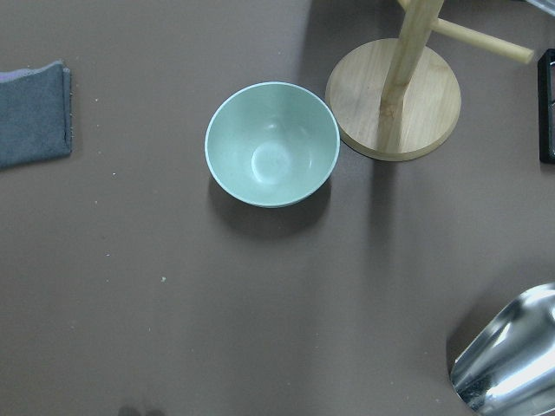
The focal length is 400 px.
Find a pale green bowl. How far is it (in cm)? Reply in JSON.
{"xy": [271, 143], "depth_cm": 44.2}
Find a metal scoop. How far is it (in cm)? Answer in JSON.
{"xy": [507, 360], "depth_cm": 36.2}
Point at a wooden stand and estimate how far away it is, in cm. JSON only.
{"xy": [395, 100], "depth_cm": 43.5}
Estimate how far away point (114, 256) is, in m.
0.432
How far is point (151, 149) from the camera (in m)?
0.463
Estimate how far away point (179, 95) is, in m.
0.480
